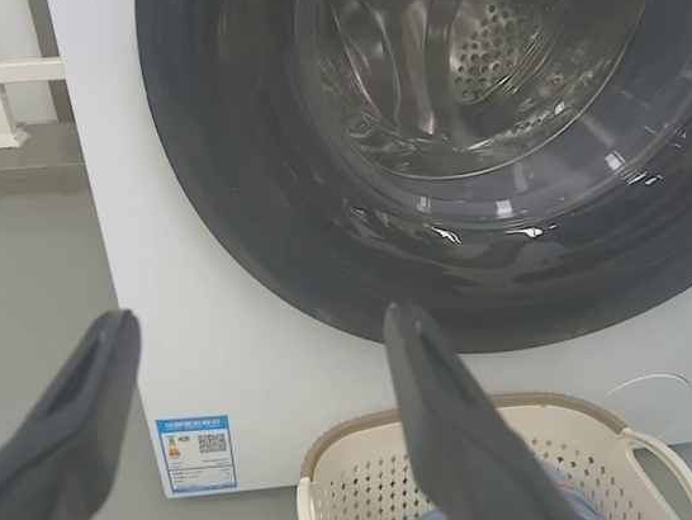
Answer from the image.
> Assess: is the blue energy sticker narrow enough for a finger spread of 0.1 metres? Yes or no?
Yes
> Tell me which way the blue energy sticker should move sideways to be centred in the frame.
right
